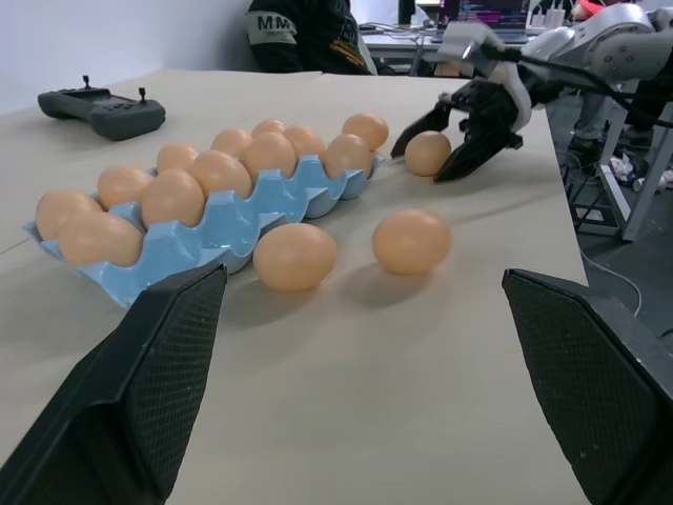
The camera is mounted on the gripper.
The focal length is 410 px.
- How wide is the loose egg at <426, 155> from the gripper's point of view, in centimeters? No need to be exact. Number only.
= 4
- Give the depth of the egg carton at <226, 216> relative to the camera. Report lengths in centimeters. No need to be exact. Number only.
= 27
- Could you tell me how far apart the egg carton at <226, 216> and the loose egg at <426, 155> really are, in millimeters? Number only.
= 193
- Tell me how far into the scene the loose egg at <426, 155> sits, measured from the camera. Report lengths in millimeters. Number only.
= 365
